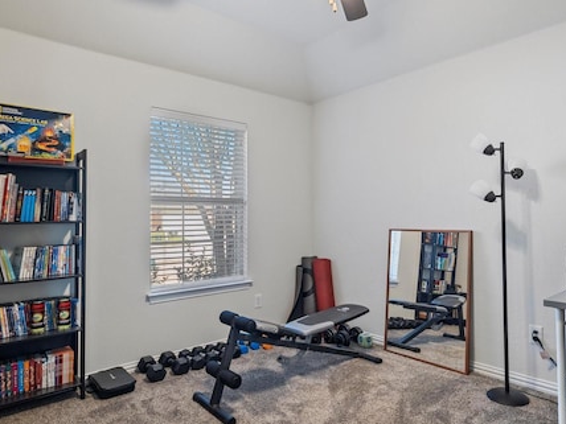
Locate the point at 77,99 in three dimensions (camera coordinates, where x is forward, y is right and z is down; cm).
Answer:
(306, -145, -80)

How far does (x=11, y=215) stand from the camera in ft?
8.53

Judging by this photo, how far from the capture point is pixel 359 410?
7.77ft

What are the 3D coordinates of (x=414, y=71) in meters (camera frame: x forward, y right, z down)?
(3.30, 1.12, -1.19)

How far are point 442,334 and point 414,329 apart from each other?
258mm

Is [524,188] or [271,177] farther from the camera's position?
[271,177]

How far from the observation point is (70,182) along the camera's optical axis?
9.73 ft

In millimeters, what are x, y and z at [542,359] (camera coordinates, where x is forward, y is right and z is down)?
(2502, 1724, 983)

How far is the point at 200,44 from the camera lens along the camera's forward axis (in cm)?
334

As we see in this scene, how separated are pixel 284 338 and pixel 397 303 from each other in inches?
41.7

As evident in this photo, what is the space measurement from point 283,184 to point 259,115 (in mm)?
719

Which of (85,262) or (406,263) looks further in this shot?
(406,263)

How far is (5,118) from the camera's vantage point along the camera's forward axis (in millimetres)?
2577

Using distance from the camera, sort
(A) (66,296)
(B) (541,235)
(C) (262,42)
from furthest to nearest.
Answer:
(C) (262,42) > (A) (66,296) > (B) (541,235)

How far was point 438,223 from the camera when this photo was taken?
3.15 meters

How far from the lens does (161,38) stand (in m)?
3.20

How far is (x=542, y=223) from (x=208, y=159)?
8.97ft

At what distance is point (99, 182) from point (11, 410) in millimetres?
1511

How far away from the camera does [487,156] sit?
111 inches

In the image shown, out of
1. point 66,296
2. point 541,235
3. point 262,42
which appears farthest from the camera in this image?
point 262,42

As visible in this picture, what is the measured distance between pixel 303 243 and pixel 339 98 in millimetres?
1543

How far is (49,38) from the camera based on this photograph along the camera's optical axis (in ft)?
9.61
